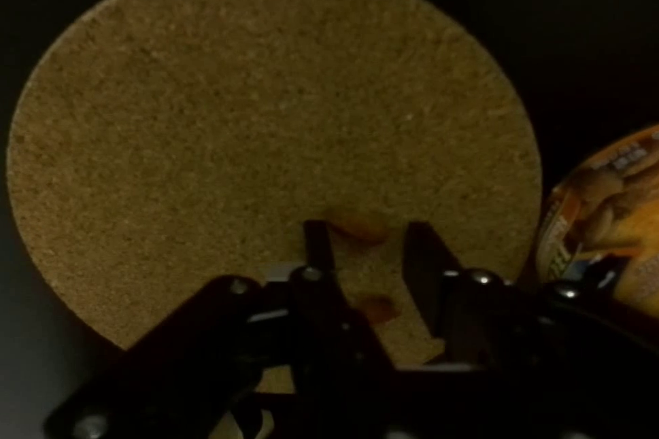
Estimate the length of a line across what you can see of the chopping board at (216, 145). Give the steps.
Physical size ≈ 15.9 cm
Endpoints: (7, 183), (514, 92)
Apparent size = √((514 − 7)² + (183 − 92)²) = 515 px
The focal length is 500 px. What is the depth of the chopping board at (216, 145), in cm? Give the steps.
Distance from the camera = focal length × physical size ÷ apparent size = 500 × 15.9 ÷ 515 = 15.4 cm
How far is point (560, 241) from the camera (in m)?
0.152
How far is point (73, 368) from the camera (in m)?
0.240
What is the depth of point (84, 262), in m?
0.186
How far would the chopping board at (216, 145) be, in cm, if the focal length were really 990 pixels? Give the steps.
Distance from the camera = focal length × physical size ÷ apparent size = 990 × 15.9 ÷ 515 = 30.6 cm
